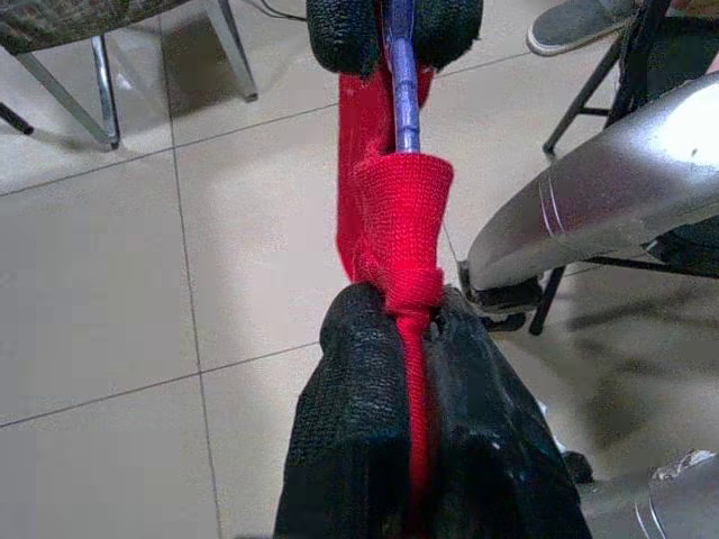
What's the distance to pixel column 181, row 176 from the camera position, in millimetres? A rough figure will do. ~1043mm
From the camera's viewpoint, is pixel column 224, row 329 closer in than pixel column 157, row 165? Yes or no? yes
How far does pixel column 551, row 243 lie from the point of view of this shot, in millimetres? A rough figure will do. ~403mm
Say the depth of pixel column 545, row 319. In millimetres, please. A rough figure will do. ~886mm
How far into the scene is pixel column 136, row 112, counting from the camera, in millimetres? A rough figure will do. ~1120mm
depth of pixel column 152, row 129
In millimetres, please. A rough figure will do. ~1098mm
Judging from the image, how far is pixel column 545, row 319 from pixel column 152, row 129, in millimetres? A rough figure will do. ~994mm
